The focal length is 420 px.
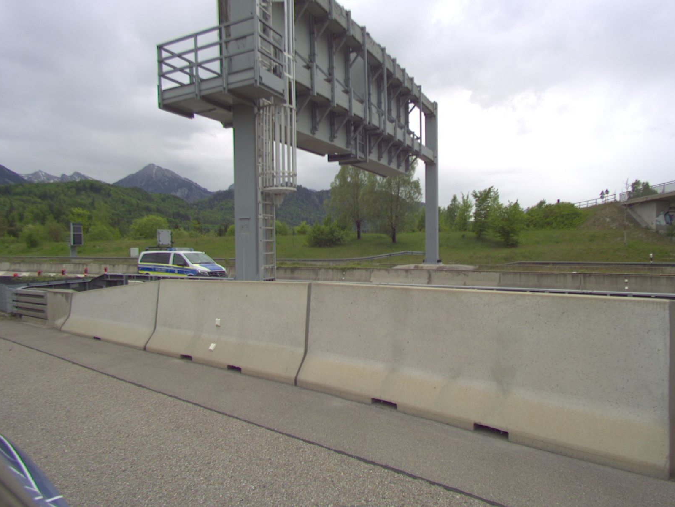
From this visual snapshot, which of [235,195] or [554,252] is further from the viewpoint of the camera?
[554,252]

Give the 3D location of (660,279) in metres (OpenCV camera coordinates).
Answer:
(13.68, 1.07, 17.29)

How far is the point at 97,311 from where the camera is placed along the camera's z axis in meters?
8.54

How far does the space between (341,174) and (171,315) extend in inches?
2042

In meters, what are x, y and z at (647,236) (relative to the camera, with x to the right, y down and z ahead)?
(36.10, -1.91, 47.63)

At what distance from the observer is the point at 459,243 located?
51428mm

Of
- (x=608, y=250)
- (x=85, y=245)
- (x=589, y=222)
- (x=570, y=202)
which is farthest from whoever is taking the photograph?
(x=85, y=245)

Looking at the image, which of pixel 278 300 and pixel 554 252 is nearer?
pixel 278 300

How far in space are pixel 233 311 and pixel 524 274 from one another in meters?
17.4

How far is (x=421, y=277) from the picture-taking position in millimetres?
22298

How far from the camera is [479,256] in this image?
132 feet

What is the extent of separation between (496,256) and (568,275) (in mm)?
22077

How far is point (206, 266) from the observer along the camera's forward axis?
2104 cm

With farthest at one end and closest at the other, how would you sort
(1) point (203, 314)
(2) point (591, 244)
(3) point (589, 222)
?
(3) point (589, 222) > (2) point (591, 244) > (1) point (203, 314)

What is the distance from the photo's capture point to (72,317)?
919cm

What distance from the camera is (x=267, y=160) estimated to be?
915 cm

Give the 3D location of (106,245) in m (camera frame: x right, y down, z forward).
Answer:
(-40.61, -1.36, 75.85)

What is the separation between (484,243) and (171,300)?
48.4m

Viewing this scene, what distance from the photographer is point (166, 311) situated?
6.98 metres

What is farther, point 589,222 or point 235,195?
point 589,222

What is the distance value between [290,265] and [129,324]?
20.3 m

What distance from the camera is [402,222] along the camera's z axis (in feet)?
166

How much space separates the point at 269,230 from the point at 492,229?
148 feet
